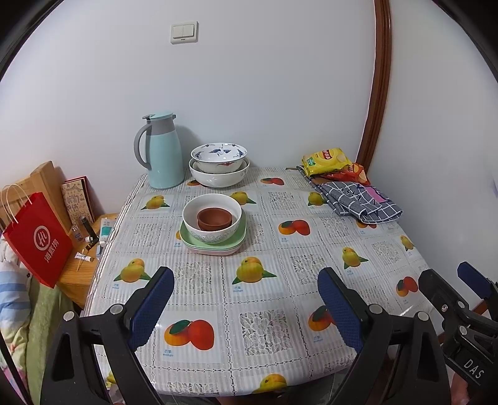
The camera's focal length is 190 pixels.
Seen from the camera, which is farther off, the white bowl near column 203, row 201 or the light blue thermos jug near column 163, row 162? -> light blue thermos jug
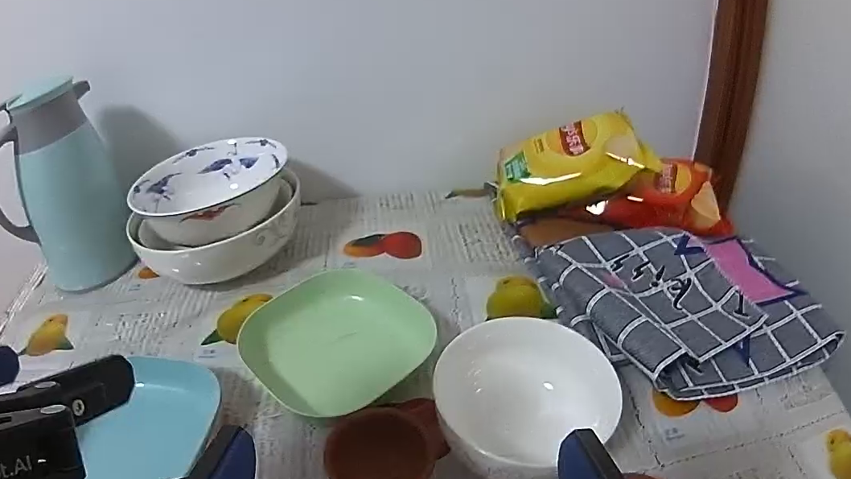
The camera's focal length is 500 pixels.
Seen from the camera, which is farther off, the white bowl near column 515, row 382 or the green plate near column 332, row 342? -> green plate
